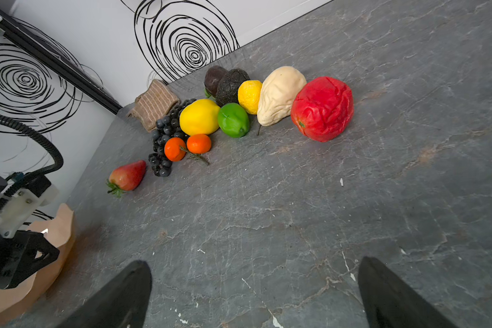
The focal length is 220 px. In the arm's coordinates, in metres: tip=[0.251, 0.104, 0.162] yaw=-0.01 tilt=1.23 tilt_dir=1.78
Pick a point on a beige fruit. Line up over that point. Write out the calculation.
Beige fruit: at (284, 83)
Spot straight below the gripper: (343, 306)
Gap right in the picture ≈ -0.004 m
Gap up in the picture ≈ 0.241 m
Picture right, in the arm's axes = (cos(yaw), sin(yaw)) = (cos(-0.01), sin(-0.01)) = (1.000, -0.010)
Picture up, in the arm's axes = (-sin(yaw), cos(yaw)) = (0.010, 1.000)
Move = gap right * picture right + gap up * picture up = -0.004 * (1.000, -0.010) + 0.241 * (0.010, 1.000) = (-0.002, 0.241) m
Target = tip + move = (0.251, 0.104) + (-0.002, 0.241) = (0.249, 0.345) m
Length of the move = sqrt((-0.002)^2 + 0.241^2) = 0.241 m
Lined up before moving (within 0.02 m)? 0.241 >= 0.02, so no
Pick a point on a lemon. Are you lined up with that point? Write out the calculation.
Lemon: at (251, 87)
Spot straight below the gripper: (343, 306)
Gap right in the picture ≈ -0.064 m
Gap up in the picture ≈ 0.279 m
Picture right, in the arm's axes = (cos(yaw), sin(yaw)) = (cos(-0.01), sin(-0.01)) = (1.000, -0.010)
Picture up, in the arm's axes = (-sin(yaw), cos(yaw)) = (0.010, 1.000)
Move = gap right * picture right + gap up * picture up = -0.064 * (1.000, -0.010) + 0.279 * (0.010, 1.000) = (-0.061, 0.280) m
Target = tip + move = (0.251, 0.104) + (-0.061, 0.280) = (0.190, 0.384) m
Length of the move = sqrt((-0.061)^2 + 0.280^2) = 0.287 m
Lined up (within 0.02 m)? 0.287 >= 0.02, so no
